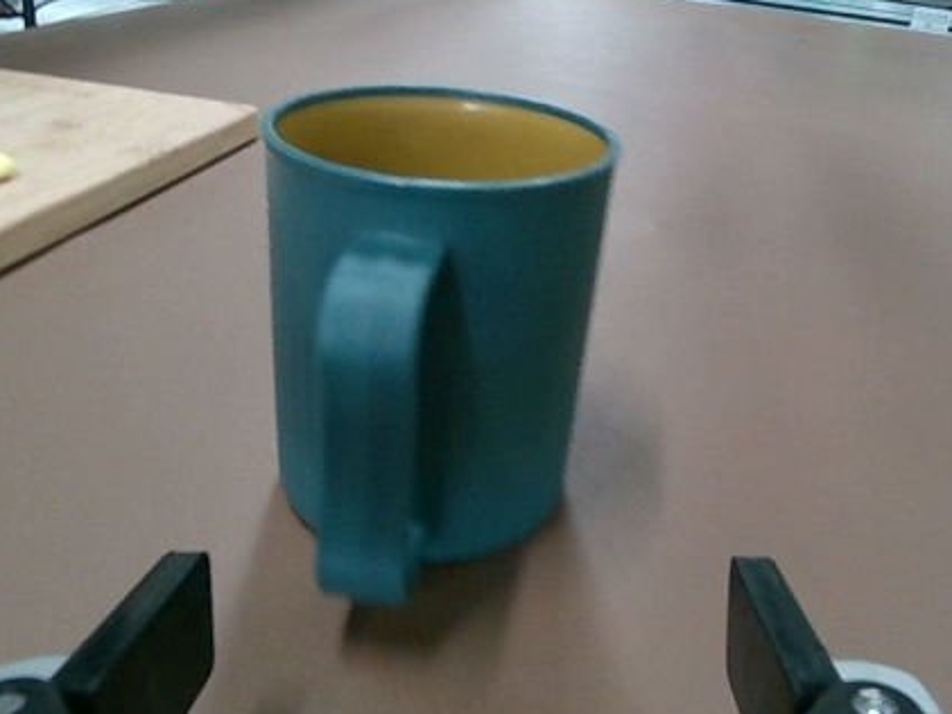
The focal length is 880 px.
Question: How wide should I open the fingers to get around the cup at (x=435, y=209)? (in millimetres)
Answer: The cup at (x=435, y=209) measures 70 mm across.

